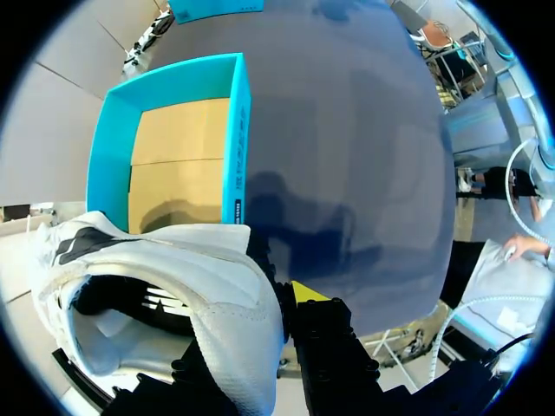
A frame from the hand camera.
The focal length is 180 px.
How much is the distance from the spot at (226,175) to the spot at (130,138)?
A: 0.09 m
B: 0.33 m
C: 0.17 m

B

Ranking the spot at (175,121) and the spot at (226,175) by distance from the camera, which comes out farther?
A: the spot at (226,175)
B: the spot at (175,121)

B

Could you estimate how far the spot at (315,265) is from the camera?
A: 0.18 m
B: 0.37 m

B

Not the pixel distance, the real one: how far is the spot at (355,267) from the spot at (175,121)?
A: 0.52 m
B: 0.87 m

A

